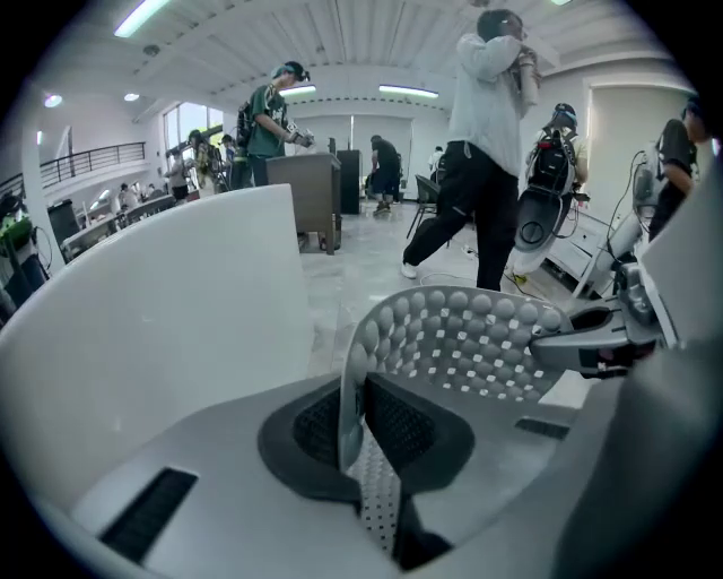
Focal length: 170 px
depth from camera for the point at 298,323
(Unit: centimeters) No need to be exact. 52 centimeters
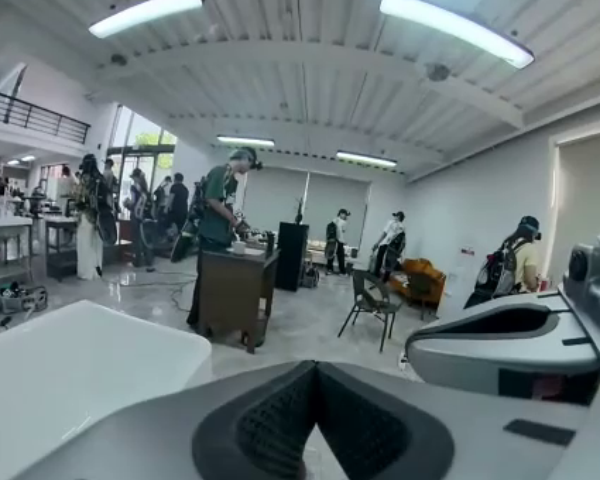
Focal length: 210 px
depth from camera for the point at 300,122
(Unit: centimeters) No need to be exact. 374 centimeters
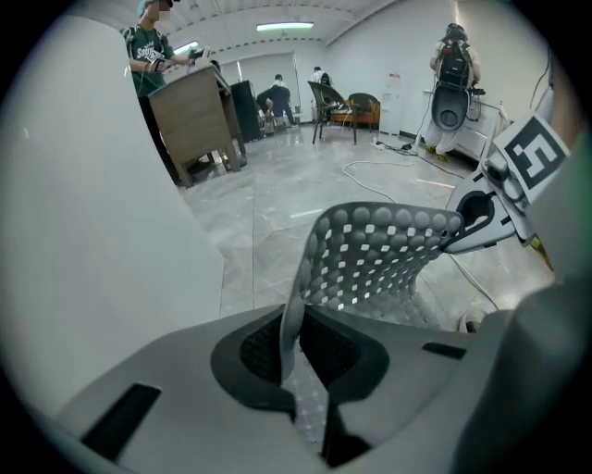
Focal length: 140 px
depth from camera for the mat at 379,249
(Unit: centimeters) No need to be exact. 15 centimeters
